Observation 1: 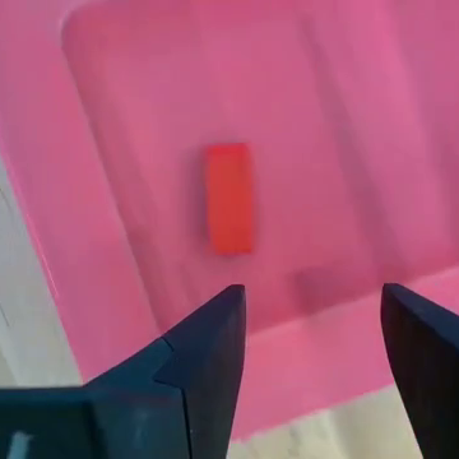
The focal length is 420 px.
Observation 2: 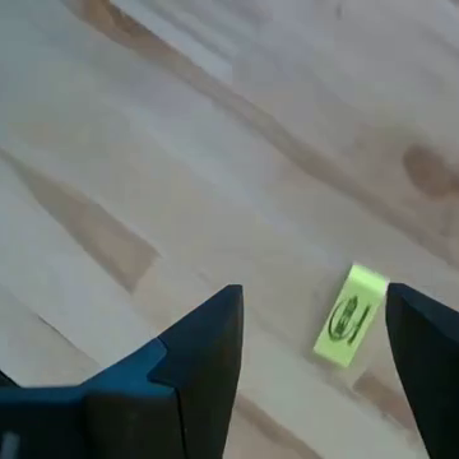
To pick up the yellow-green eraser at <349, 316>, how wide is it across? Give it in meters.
0.020
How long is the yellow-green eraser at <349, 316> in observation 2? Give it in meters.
0.051
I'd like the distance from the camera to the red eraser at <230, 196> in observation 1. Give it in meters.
0.189
